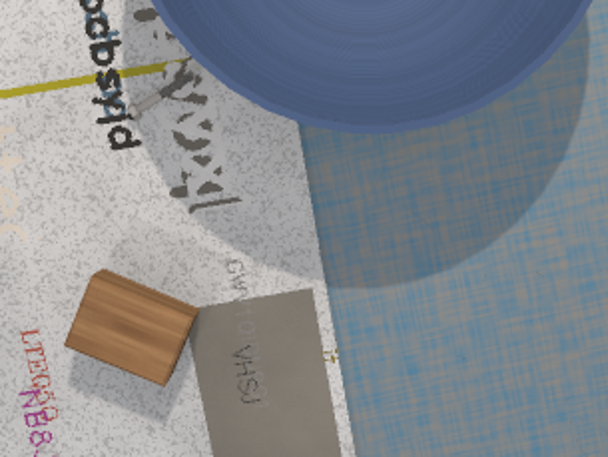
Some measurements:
> depth from camera for pixel (307, 66)
Options: 0.19 m | 0.11 m | 0.32 m | 0.06 m
0.32 m
> How far from the camera would you say the bolt at (158, 96) is?
Options: 0.34 m | 0.17 m
0.34 m
> How far from the camera would you say the block at (130, 326) is?
Options: 0.16 m | 0.08 m | 0.69 m | 0.33 m
0.33 m
> Depth reading at pixel (587, 52)?
Options: 0.17 m | 0.34 m
0.34 m
